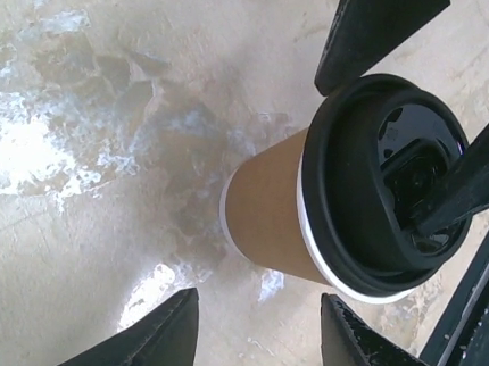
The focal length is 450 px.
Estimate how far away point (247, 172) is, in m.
0.23
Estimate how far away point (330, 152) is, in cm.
16.4
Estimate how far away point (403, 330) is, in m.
0.33
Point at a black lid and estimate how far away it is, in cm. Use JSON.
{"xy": [382, 140], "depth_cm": 16.1}
